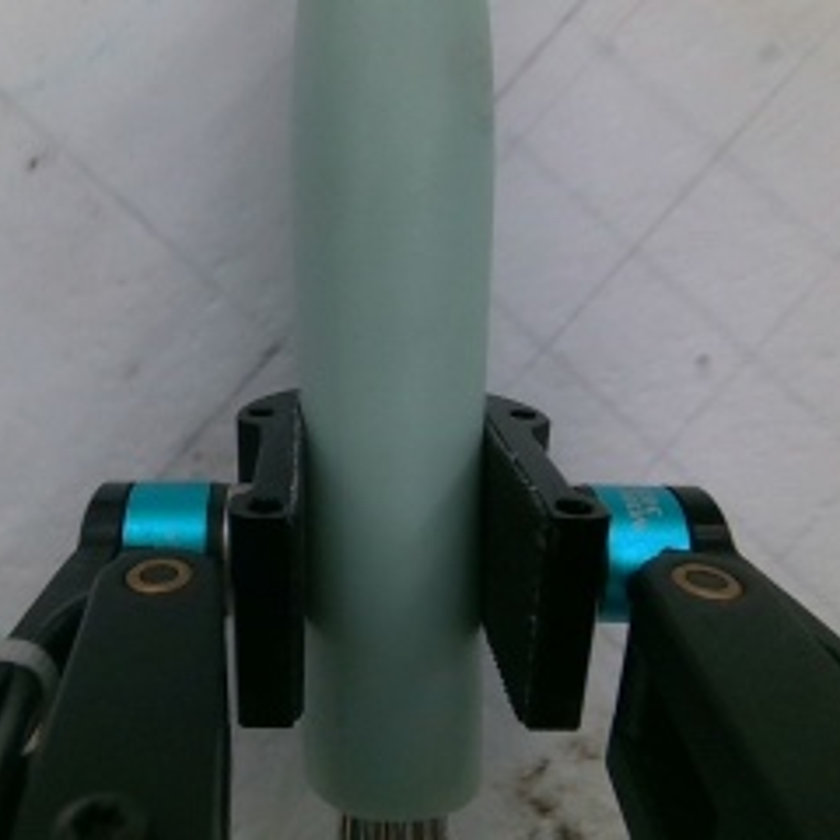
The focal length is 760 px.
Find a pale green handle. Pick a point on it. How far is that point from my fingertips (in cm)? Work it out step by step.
Where the fingertips would meet: at (376, 470), depth ≈ 11.4 cm
Pale green handle: at (390, 54), depth ≈ 7.6 cm
Forward = object depth - fingertip depth = 7.6 - 11.4 = -3.8 cm
Right of the fingertips ≈ -0.2 cm
Down from the fingertips ≈ -4.4 cm
Straight-line distance = √(forward² + right² + down²) = √((-3.8)² + (-0.2)² + (-4.4)²) = 5.8 cm
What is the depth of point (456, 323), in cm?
8.1
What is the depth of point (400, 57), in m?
0.076
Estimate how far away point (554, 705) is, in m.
0.076
